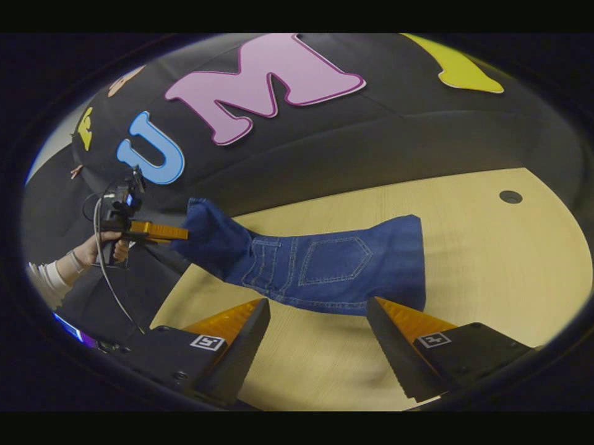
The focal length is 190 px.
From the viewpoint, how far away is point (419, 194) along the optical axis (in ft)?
1.181

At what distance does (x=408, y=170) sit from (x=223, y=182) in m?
0.525

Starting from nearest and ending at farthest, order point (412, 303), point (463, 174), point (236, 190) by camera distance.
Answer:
point (412, 303) → point (463, 174) → point (236, 190)

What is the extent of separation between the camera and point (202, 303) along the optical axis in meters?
0.446

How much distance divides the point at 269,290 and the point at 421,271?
11.57 inches

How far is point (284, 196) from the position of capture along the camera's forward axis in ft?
1.874

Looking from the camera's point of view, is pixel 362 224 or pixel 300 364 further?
pixel 362 224

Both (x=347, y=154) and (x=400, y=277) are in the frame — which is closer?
(x=400, y=277)

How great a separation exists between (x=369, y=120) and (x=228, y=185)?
450 millimetres

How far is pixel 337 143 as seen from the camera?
1.220ft

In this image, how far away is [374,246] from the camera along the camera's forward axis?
31.3 cm

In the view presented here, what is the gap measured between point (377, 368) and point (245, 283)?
1.158ft

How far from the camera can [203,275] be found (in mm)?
547

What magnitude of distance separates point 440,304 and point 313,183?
17.47 inches

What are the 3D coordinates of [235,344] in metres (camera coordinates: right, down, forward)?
(-0.034, 0.070, 0.072)

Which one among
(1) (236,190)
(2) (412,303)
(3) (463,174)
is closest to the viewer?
(2) (412,303)

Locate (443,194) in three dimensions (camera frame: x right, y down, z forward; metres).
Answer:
(0.328, -0.081, 0.318)

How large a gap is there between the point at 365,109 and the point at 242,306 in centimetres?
39.9

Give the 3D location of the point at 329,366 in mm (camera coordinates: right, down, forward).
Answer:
(42, 241, 191)

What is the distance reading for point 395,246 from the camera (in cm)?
28.5

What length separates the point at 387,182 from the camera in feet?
1.432

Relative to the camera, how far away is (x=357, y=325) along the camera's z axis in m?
0.228
